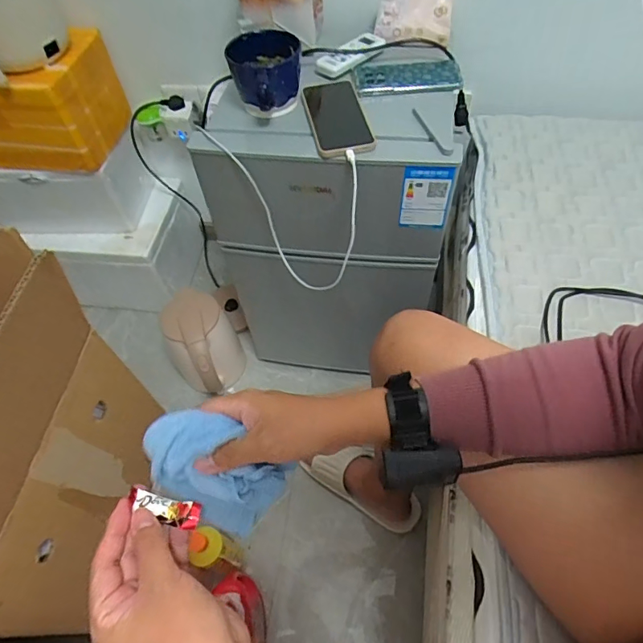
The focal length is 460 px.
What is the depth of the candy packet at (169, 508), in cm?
38.5
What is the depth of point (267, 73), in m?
0.62
